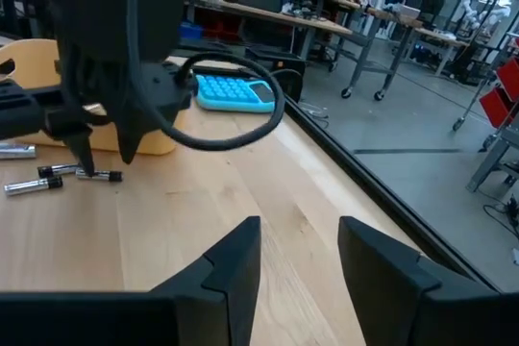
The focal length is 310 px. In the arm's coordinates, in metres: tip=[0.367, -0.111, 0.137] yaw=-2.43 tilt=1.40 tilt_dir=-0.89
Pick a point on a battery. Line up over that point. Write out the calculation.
Battery: pixel (50, 183)
Spot straight below the gripper: below the image
Error right in the image ≈ -0.198 m
Error up in the image ≈ 0.160 m
Image right, in the arm's axes = (cos(yaw), sin(yaw)) = (cos(-2.43), sin(-2.43)) = (-0.757, -0.653)
Image up, in the arm's axes = (-sin(yaw), cos(yaw)) = (0.653, -0.757)
Move = error right × image right + error up × image up = -0.198 × (-0.757, -0.653) + 0.160 × (0.653, -0.757) = (0.254, 0.008) m
Goal = tip + move = (0.367, -0.111) + (0.254, 0.008) = (0.621, -0.103) m
Length of the move = √(0.254² + 0.008²) = 0.254 m
Already lined up (within 0.02 m)? 0.254 ≥ 0.02, so no
